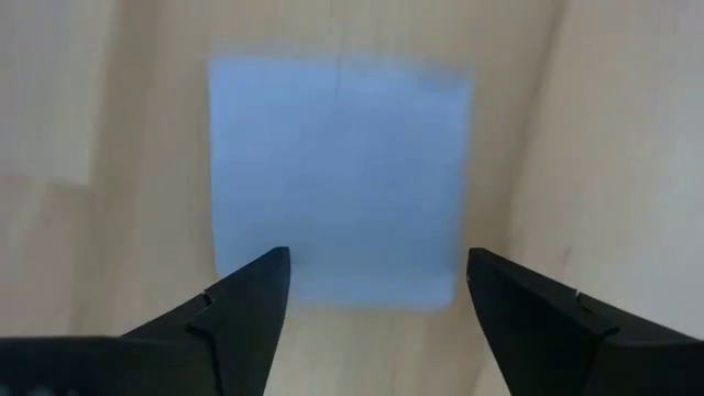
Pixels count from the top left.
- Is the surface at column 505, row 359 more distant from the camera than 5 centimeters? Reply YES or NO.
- YES
